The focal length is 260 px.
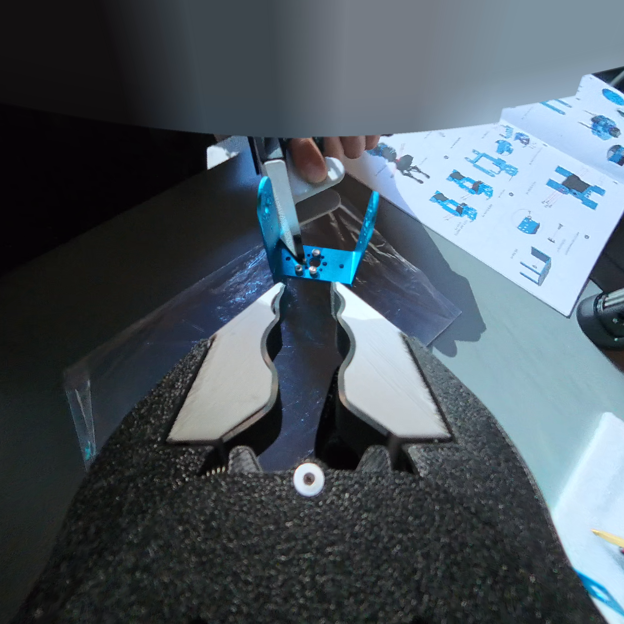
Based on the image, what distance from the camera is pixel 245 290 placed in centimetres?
24.4

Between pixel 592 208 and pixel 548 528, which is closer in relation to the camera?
pixel 548 528

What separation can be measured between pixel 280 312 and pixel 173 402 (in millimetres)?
61

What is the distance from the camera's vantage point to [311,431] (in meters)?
0.208

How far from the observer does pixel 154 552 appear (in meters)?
0.043

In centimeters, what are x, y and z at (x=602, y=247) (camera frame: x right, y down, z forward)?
(31.2, -7.0, 28.1)

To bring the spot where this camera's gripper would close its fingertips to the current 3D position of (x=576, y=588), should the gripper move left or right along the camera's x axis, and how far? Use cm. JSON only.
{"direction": "right", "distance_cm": 4.3}

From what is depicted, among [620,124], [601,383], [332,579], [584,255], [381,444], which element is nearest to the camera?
[332,579]

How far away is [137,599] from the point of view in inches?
1.50

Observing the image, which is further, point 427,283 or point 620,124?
point 620,124

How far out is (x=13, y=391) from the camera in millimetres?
202

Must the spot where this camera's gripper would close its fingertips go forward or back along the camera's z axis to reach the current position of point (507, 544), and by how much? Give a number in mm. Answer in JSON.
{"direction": "back", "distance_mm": 109}

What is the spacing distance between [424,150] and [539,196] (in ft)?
0.457

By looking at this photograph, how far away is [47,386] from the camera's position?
0.205 m

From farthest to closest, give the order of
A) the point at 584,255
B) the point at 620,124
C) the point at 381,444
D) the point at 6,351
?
the point at 620,124 → the point at 584,255 → the point at 6,351 → the point at 381,444

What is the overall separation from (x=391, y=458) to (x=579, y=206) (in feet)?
1.302

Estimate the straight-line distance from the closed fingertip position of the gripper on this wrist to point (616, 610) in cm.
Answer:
29.5

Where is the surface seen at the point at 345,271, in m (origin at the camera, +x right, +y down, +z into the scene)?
(0.023, -0.028, 0.180)

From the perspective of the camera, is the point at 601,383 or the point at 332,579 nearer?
the point at 332,579

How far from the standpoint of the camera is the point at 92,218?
24.4 cm

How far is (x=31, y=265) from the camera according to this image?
0.237 meters

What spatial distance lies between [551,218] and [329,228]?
24.9cm

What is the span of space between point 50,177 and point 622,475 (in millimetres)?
508

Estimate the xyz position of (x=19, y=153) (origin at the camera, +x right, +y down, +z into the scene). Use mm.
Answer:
(-209, -113, 187)

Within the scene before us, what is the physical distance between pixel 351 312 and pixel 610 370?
0.294 m

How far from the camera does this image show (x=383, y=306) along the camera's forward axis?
24.8 cm

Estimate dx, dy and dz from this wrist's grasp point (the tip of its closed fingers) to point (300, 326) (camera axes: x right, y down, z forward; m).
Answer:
(-0.009, 0.028, 0.084)
